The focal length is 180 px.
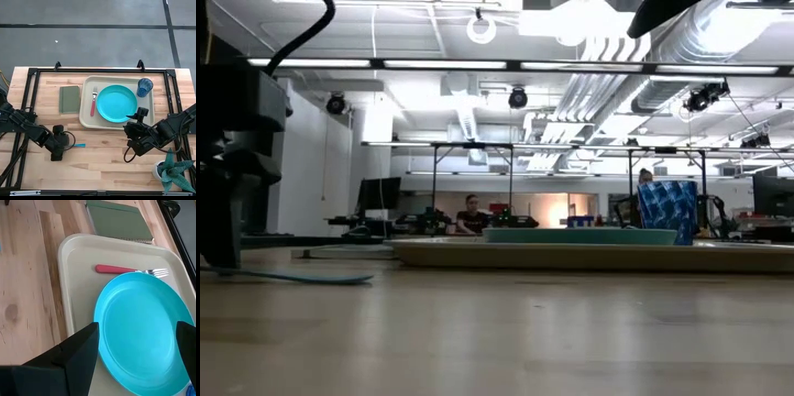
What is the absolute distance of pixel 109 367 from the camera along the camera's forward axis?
11.37 inches

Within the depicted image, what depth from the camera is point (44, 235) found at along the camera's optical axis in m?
0.370

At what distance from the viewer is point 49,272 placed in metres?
0.342

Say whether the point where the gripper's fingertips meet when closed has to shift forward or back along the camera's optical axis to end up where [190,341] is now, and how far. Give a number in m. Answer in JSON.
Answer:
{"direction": "back", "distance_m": 0.025}

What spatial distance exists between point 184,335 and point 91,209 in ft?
1.410

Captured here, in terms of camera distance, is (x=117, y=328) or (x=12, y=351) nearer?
(x=12, y=351)

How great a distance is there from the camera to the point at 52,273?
0.343 m

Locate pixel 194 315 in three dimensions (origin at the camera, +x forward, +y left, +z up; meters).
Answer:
(0.422, -0.249, -0.046)

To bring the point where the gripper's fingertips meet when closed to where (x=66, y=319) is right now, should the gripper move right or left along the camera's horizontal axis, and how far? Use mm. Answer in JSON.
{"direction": "left", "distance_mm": 78}

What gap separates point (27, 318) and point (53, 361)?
0.254 meters

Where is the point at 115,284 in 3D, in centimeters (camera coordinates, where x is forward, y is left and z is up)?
(35.4, -3.6, 2.7)

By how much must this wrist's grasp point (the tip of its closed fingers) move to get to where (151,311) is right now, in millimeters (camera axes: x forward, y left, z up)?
(281, -96, -12)

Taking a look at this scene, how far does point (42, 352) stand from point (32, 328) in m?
0.040

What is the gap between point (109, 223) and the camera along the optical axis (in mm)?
445

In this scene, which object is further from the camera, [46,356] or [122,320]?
[122,320]

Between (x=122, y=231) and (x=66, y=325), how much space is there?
292mm

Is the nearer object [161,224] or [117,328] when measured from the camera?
[117,328]

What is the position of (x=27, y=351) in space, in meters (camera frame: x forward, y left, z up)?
(0.278, 0.104, -0.080)

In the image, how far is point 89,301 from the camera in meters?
0.348

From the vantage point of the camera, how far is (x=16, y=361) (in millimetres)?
268

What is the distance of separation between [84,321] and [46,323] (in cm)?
6.5

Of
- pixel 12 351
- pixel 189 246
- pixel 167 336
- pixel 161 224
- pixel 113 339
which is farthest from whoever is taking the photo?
pixel 189 246

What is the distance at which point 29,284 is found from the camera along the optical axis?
0.320m

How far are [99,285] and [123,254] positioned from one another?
117 mm

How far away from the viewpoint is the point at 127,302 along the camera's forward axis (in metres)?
0.369

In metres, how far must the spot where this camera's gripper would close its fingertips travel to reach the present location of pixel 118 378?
0.215

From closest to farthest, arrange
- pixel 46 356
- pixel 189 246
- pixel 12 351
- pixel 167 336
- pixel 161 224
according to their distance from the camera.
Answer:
pixel 46 356 < pixel 12 351 < pixel 167 336 < pixel 161 224 < pixel 189 246
